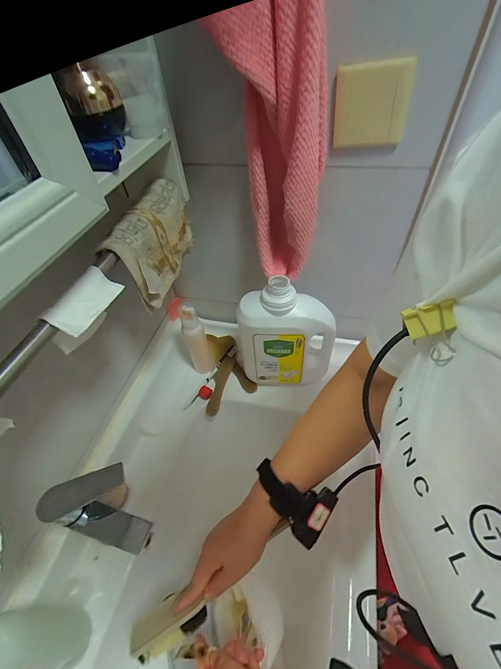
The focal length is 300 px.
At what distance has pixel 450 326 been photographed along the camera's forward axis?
8.09 inches

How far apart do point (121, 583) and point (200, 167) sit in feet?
2.263

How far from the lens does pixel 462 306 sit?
195 mm

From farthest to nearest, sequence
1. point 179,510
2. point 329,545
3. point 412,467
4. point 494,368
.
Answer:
point 179,510 > point 329,545 > point 412,467 > point 494,368

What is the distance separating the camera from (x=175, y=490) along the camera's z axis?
63.0 cm

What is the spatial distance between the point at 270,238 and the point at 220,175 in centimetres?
12.9

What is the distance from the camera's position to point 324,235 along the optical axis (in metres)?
0.500

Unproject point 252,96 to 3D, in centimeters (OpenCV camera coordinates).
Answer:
(0.2, -27.0, 34.4)

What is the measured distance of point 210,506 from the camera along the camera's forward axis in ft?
2.177

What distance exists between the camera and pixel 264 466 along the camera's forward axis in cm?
39.3

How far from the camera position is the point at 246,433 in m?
0.706

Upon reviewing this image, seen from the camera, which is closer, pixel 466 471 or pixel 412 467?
pixel 466 471

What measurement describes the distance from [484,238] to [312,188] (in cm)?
27.2

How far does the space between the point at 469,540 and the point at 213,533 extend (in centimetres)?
30.7

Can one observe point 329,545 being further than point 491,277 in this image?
Yes

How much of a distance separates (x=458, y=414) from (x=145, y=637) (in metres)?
0.422

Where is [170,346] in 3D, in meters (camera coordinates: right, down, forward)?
(-0.182, 0.028, 0.691)

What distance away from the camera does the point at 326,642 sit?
1.339 ft

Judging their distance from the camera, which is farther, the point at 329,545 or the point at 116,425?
the point at 116,425

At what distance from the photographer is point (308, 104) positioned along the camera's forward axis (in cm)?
32.8

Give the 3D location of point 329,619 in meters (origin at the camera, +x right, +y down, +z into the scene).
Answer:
(0.111, 0.396, 0.422)

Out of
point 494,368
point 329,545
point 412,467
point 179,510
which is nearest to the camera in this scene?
point 494,368

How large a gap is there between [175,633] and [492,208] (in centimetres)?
51.0
